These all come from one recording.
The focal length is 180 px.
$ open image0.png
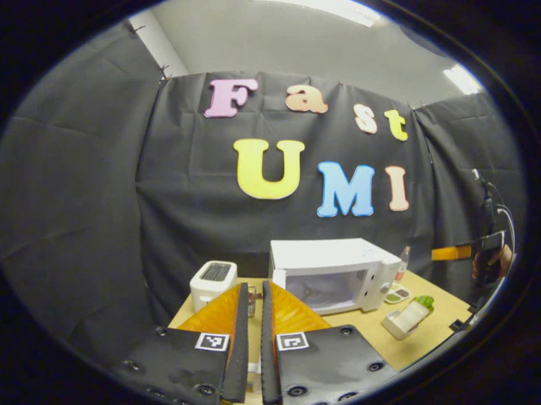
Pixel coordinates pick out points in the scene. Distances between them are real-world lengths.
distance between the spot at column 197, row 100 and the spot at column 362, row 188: 43.6 in
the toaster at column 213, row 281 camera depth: 19.9 in
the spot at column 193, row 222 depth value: 31.5 in
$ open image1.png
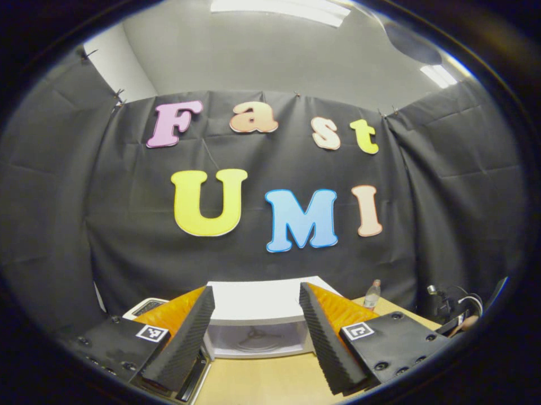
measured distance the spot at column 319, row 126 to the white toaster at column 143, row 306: 51.3 in
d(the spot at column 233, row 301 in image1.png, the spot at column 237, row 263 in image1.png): 11.5 in
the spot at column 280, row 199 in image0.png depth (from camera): 34.9 in
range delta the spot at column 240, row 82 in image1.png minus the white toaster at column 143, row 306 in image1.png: 55.7 in
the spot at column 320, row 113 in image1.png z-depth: 38.7 in
